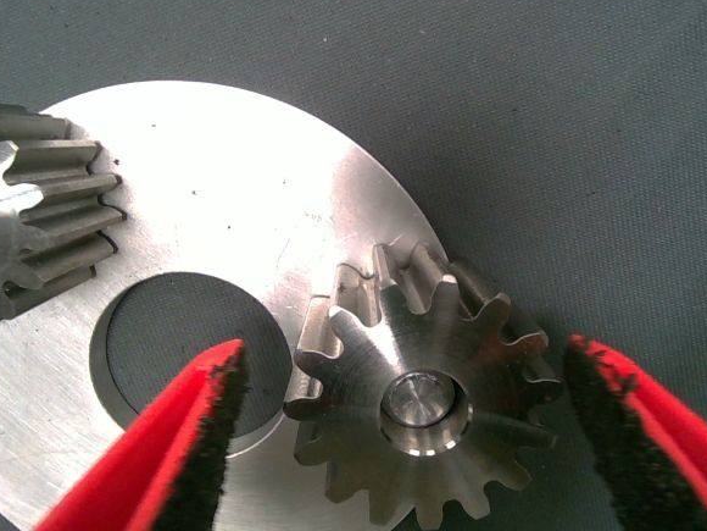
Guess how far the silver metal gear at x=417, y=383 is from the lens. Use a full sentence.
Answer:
The camera sees the silver metal gear at x=417, y=383 at a depth of 87 millimeters.
